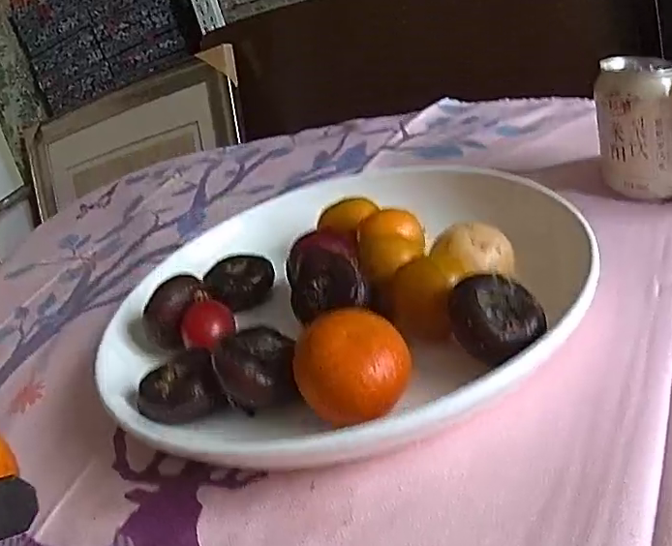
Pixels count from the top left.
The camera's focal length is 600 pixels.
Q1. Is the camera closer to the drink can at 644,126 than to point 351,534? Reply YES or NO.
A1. NO

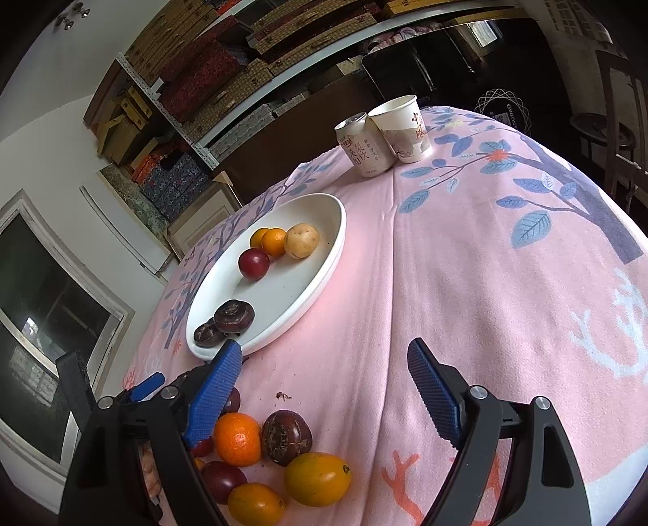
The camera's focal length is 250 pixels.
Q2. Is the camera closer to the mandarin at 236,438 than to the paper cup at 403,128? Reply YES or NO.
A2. YES

